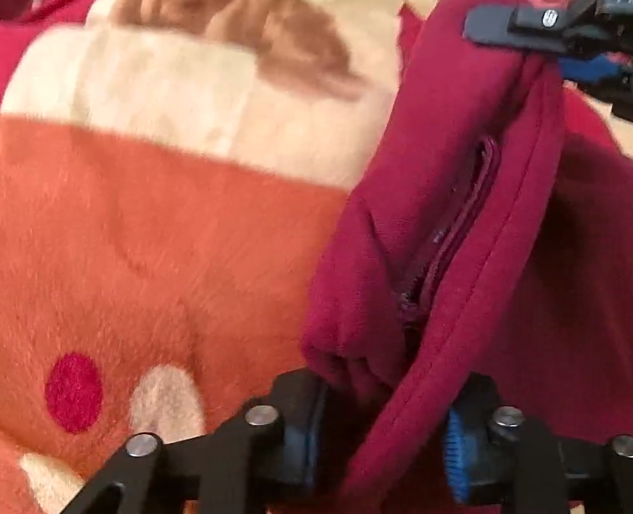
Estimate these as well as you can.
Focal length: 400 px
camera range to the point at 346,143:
19 centimeters
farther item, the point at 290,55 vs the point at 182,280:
the point at 290,55
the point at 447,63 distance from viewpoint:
13 centimeters
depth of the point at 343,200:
18 centimeters
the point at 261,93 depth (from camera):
19 centimeters
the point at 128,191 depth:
17 centimeters
